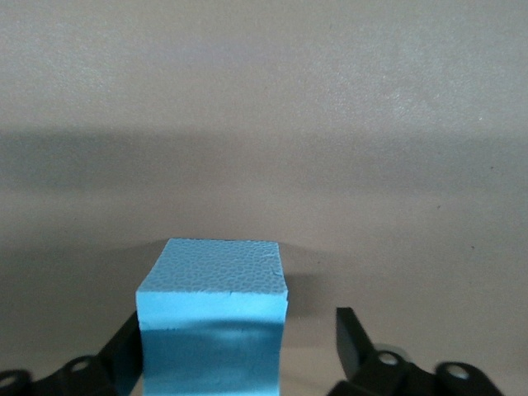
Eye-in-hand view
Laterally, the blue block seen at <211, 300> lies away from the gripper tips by 10 millimeters left.
